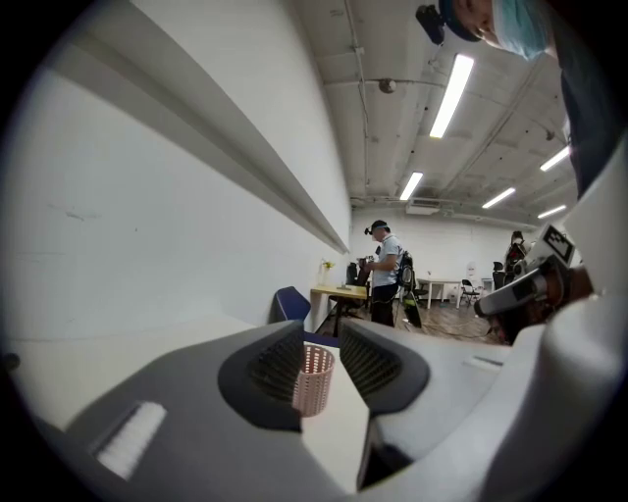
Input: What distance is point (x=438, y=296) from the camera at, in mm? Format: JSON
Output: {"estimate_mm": 3525}
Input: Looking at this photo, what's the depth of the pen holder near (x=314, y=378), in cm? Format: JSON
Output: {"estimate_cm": 16.3}
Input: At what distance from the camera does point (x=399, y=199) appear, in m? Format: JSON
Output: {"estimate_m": 3.447}
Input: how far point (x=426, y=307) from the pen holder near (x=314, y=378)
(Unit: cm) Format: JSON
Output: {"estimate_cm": 429.2}
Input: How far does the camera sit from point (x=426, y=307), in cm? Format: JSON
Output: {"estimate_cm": 312.2}
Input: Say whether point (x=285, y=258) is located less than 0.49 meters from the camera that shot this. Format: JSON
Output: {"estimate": false}
